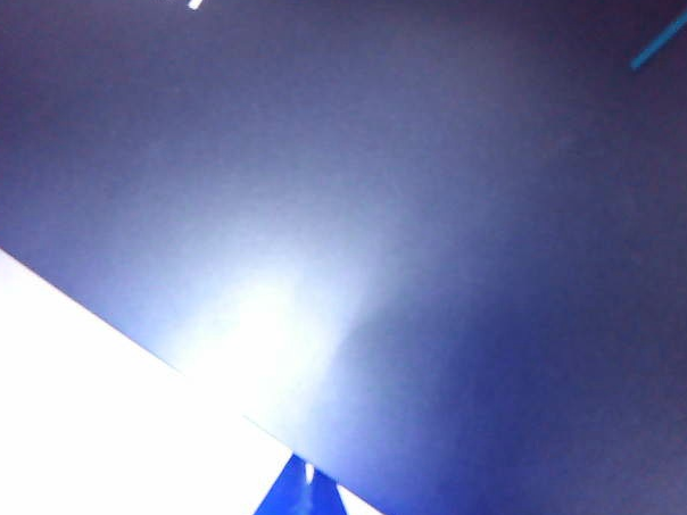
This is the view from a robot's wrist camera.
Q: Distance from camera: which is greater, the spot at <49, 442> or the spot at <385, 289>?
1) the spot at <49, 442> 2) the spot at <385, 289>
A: 1
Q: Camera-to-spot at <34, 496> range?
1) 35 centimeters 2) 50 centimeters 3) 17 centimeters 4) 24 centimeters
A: 3
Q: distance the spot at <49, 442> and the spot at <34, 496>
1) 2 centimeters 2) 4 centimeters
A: 1
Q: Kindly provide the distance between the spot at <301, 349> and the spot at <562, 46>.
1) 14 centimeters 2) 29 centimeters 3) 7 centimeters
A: 3
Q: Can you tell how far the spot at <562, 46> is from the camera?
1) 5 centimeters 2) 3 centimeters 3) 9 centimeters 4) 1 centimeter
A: 3
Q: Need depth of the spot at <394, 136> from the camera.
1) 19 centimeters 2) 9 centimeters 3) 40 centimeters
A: 2
